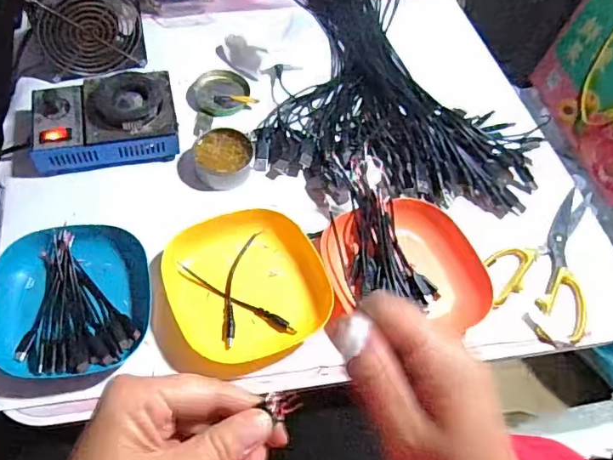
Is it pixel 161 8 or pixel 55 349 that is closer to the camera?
pixel 55 349

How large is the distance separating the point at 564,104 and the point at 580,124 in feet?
0.166

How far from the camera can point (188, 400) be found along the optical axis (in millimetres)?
229

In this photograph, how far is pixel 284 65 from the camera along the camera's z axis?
0.619 m

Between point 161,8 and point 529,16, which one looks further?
point 529,16

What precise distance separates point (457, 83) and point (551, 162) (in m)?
0.144

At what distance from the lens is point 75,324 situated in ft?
1.333

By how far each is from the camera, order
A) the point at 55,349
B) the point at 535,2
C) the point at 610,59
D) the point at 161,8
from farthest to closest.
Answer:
the point at 535,2 > the point at 610,59 > the point at 161,8 > the point at 55,349

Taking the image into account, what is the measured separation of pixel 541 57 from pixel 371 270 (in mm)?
772

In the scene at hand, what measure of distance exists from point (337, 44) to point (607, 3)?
526 mm

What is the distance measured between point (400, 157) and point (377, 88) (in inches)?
4.05

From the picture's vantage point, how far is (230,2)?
67.6 centimetres

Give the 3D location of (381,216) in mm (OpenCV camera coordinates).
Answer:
(67, -12, 486)

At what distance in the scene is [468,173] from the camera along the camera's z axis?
1.810 feet

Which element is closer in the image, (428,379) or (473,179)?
(428,379)

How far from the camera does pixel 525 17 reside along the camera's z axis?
1031 millimetres

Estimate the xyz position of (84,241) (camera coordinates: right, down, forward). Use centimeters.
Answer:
(-20.8, 1.0, 44.0)

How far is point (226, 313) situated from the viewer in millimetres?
445

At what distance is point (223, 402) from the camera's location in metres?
0.237

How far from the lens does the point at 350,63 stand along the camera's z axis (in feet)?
2.065

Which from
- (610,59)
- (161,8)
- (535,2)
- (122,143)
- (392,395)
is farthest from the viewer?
(535,2)

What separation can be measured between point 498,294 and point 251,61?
380 mm

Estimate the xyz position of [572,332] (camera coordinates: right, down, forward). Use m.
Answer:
(0.233, 0.092, 0.489)
